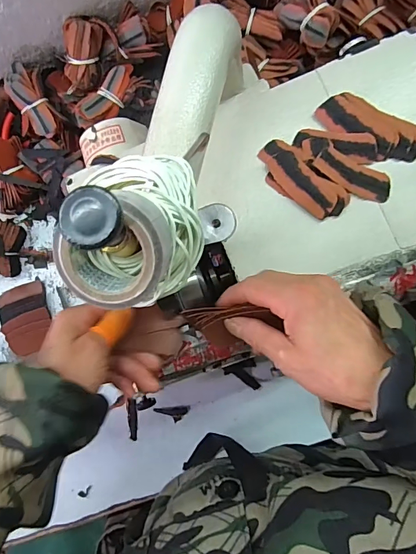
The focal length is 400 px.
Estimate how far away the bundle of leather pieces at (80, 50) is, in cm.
45.9
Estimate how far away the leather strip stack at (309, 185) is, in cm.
34.5
